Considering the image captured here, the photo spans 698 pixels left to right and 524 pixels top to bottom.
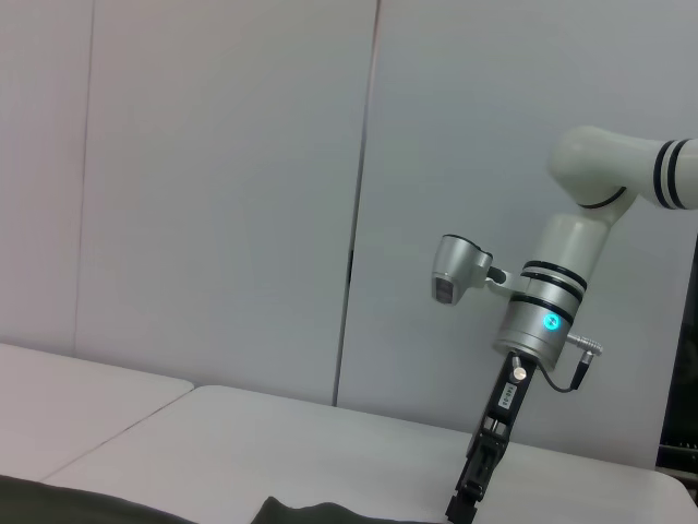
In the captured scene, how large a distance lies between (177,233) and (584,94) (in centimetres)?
53.7

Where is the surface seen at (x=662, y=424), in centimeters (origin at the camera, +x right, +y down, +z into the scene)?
(37.8, 18.6, 79.1)

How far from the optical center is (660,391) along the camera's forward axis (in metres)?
0.79

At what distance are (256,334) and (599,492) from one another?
45.0cm

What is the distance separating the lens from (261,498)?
601 mm

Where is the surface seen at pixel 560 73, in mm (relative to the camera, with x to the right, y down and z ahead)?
(250, -221, 769)

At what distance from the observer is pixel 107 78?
895 millimetres

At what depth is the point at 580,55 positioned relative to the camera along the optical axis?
2.499 feet

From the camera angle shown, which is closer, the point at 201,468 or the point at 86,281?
the point at 201,468

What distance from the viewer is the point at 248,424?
77.0cm

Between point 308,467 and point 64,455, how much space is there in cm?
23.4

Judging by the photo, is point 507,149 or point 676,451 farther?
point 676,451

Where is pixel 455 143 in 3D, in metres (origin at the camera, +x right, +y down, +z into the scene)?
(0.137, -0.148, 0.803)

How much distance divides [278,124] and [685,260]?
20.07 inches

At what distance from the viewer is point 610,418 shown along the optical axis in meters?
0.80

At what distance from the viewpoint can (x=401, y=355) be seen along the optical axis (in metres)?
0.85

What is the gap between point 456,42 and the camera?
0.79 meters

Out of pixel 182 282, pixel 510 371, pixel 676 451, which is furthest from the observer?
pixel 676 451

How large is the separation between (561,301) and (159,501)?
0.39 metres

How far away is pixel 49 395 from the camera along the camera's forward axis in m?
0.79

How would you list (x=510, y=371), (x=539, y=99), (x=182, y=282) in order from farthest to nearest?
(x=182, y=282) > (x=539, y=99) > (x=510, y=371)

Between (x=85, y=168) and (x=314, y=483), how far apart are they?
546 mm
